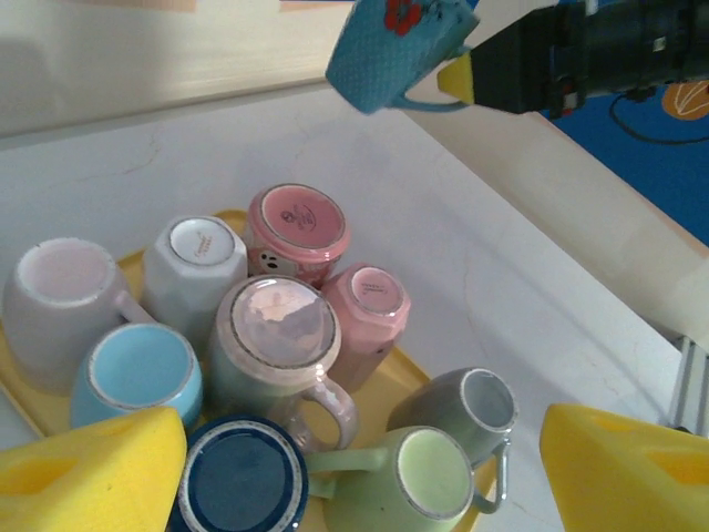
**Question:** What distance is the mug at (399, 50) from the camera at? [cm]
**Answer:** 29.9 centimeters

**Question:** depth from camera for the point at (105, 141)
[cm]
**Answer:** 48.3 centimeters

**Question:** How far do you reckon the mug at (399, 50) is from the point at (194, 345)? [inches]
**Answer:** 10.3 inches

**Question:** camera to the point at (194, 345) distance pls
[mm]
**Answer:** 330 millimeters

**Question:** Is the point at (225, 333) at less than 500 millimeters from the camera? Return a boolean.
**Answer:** True

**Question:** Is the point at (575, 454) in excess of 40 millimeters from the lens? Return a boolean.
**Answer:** True

